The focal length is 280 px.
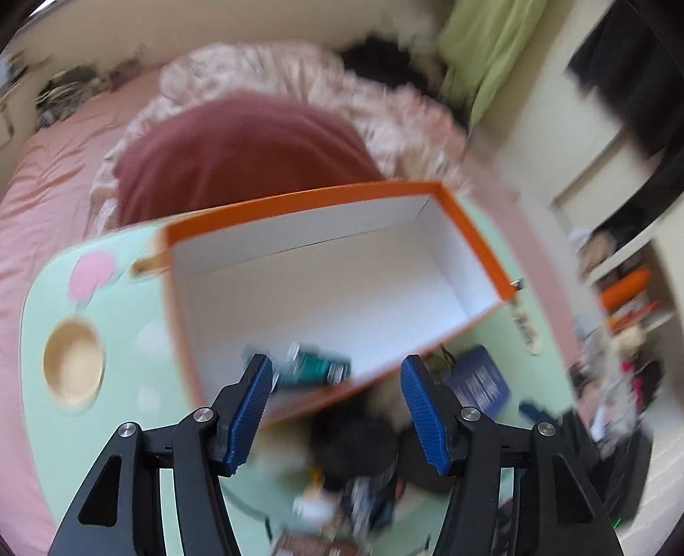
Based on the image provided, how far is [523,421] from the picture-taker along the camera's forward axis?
0.696 ft

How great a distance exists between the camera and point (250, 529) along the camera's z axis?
0.12 meters

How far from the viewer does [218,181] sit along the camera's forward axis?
24.0 cm

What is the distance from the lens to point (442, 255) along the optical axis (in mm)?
260

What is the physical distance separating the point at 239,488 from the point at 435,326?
0.20m

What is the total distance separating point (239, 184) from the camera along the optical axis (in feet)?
0.81

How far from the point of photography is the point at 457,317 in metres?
0.24

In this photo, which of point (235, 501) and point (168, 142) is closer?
point (235, 501)

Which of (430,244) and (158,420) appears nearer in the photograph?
(158,420)

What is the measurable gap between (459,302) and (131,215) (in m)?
0.35

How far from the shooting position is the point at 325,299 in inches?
8.38

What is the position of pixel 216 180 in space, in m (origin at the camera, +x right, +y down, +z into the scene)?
(-0.120, -0.098, 0.239)

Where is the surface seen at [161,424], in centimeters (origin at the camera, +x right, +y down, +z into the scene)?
(-12.4, 9.9, 14.1)

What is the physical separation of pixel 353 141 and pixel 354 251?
6.48 inches

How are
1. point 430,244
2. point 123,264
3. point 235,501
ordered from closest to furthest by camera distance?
point 235,501
point 123,264
point 430,244

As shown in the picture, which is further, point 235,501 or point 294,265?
point 294,265

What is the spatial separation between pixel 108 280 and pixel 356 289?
0.699 ft

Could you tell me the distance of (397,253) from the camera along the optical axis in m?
0.26

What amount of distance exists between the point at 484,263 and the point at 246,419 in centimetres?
22.6

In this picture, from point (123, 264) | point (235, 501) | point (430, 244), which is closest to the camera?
point (235, 501)

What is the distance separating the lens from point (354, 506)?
0.11m

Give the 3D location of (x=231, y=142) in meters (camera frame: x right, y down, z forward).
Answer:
(-0.109, -0.139, 0.240)

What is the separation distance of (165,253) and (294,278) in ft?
0.33
